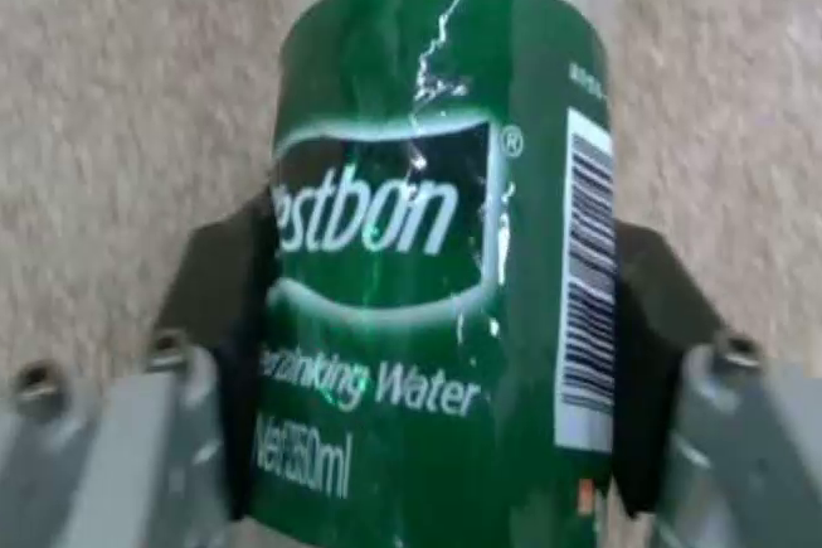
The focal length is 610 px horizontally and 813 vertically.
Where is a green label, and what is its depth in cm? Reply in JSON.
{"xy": [433, 439], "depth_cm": 8.1}
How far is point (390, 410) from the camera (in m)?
0.08
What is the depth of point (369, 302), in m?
0.09
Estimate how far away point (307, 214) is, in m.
0.09
